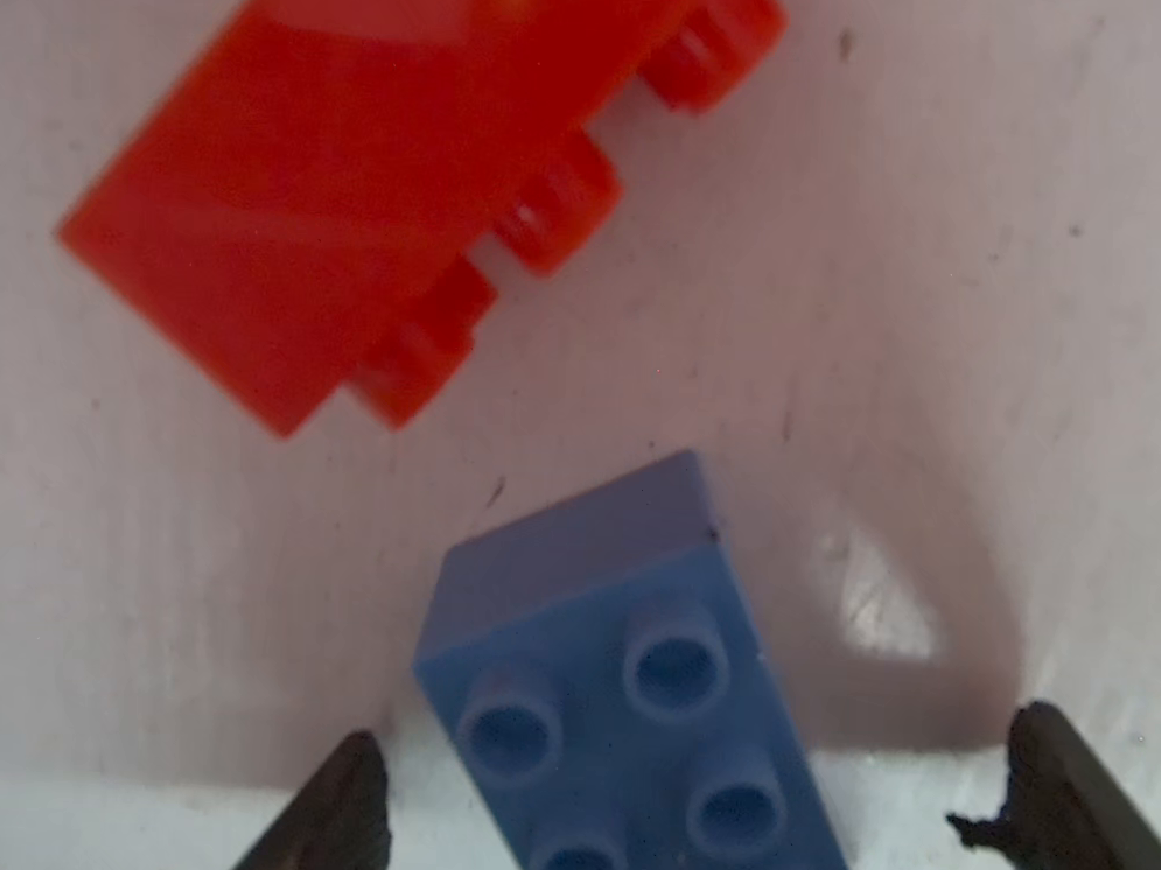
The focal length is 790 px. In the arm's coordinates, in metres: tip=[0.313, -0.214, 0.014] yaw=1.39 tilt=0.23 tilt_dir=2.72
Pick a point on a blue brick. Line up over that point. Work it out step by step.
Blue brick: at (588, 664)
Going straight down, the gripper lands at: (622, 792)
Offset right in the picture ≈ -0.004 m
Offset up in the picture ≈ 0.027 m
Picture right, in the arm's axes = (cos(yaw), sin(yaw)) = (cos(1.39), sin(1.39)) = (0.180, 0.984)
Picture up, in the arm's axes = (-sin(yaw), cos(yaw)) = (-0.984, 0.180)
Move = offset right * picture right + offset up * picture up = -0.004 * (0.180, 0.984) + 0.027 * (-0.984, 0.180) = (-0.027, 0.001) m
Goal = tip + move = (0.313, -0.214) + (-0.027, 0.001) = (0.286, -0.213) m
Distance to move = sqrt((-0.027)^2 + 0.001^2) = 0.027 m
Lined up to begin with (within 0.02 m)? 0.027 >= 0.02, so no
